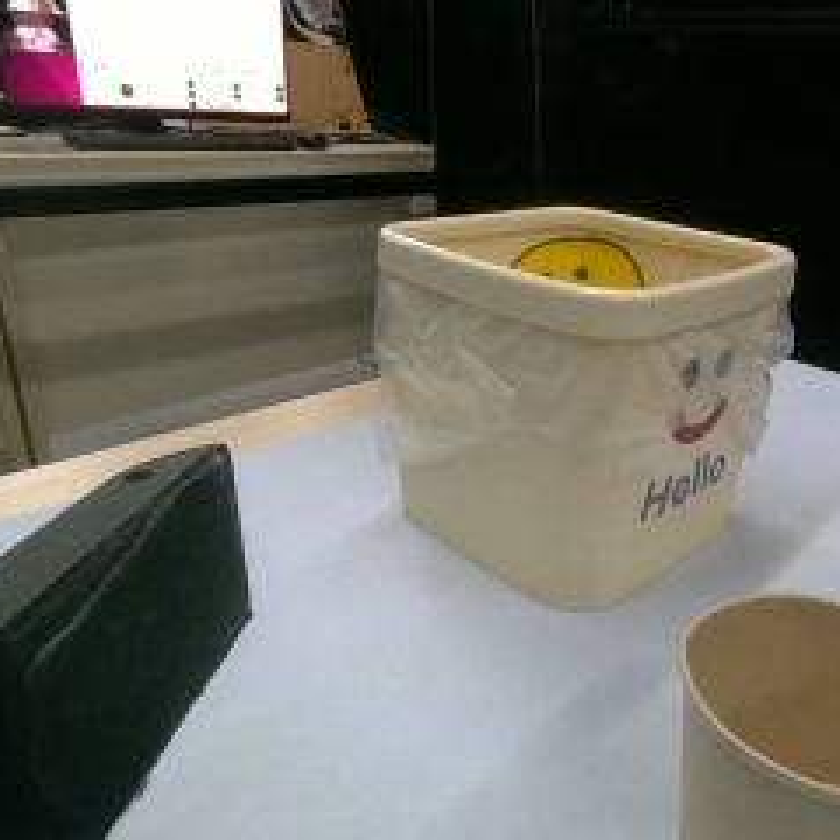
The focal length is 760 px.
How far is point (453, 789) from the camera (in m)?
0.25
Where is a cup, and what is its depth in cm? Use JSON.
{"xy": [838, 747], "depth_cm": 22.2}
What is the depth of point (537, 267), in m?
0.45
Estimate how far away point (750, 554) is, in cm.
38.8
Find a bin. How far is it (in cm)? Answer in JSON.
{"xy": [582, 330], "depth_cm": 27.8}
